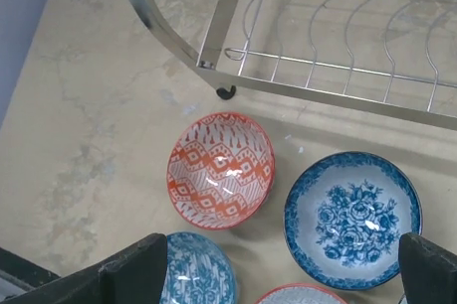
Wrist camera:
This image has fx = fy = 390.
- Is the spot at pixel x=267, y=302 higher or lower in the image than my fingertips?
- lower
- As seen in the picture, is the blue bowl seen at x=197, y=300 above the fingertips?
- no
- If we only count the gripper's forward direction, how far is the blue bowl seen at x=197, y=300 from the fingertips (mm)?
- 98 mm
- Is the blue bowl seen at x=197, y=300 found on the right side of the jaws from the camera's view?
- no
